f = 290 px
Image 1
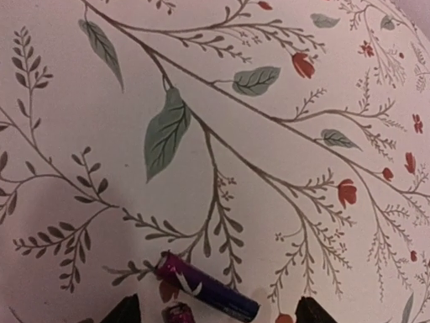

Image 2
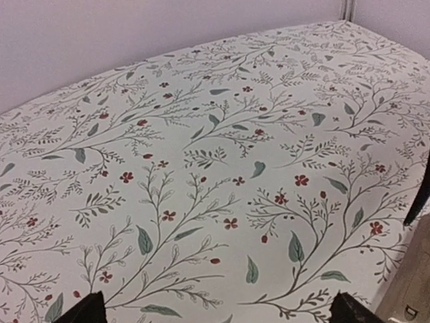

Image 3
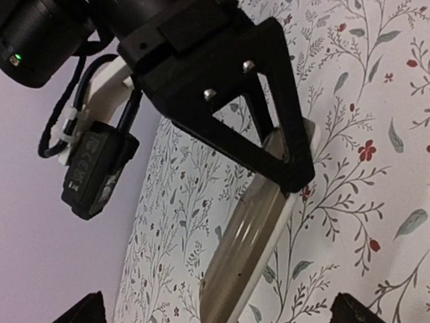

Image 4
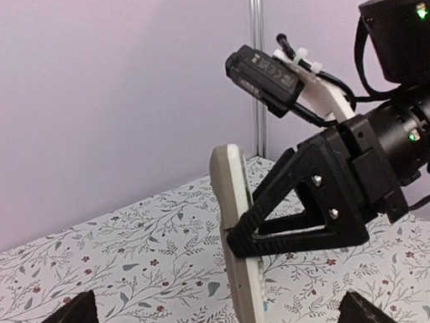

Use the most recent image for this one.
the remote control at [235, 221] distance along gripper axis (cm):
9
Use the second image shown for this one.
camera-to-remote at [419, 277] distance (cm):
19
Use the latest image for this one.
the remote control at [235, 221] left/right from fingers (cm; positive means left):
-1
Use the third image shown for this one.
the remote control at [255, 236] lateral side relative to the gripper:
right
